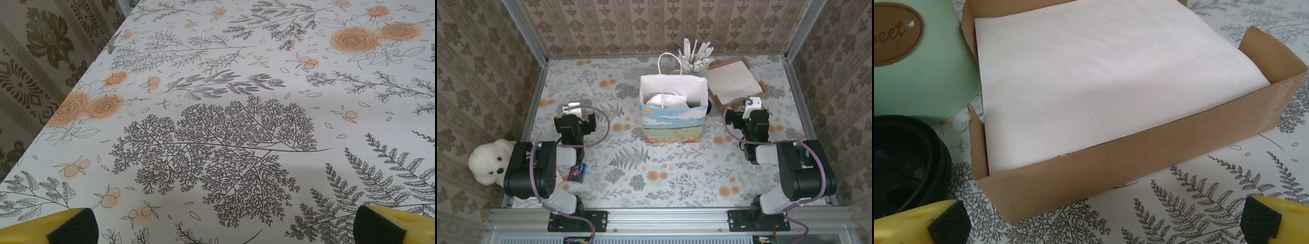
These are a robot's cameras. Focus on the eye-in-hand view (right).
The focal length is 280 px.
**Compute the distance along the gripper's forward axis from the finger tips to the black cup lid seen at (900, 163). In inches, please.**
3 in

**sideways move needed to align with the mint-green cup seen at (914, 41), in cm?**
left 13 cm

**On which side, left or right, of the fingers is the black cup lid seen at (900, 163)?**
left

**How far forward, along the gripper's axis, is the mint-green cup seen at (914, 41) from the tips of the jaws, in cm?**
12 cm

